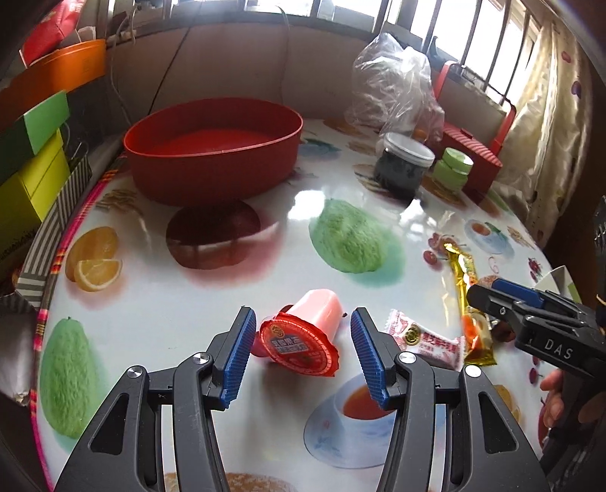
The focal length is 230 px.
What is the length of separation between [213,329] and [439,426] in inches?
6.69

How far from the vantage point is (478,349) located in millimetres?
128

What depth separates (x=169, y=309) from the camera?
13.6cm

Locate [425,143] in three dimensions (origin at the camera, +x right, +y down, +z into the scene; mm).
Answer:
(215, -192, 329)

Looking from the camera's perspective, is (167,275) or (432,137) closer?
(167,275)

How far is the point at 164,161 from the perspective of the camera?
15.7 cm

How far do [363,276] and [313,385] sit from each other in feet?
0.307

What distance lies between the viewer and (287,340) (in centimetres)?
11.1

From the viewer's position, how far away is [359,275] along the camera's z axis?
0.590ft

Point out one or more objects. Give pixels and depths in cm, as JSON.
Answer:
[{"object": "toppled jelly cup", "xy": [303, 333], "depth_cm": 10.4}]

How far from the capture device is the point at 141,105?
0.970 ft

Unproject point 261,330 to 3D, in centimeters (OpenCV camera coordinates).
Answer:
(-2.1, 4.0, 11.8)

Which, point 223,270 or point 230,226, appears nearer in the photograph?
point 223,270

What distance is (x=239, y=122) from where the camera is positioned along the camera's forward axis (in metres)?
0.306

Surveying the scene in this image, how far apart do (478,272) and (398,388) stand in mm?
221

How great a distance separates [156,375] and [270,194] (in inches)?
7.57

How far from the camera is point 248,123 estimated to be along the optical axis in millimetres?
308

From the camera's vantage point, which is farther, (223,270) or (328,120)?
(328,120)
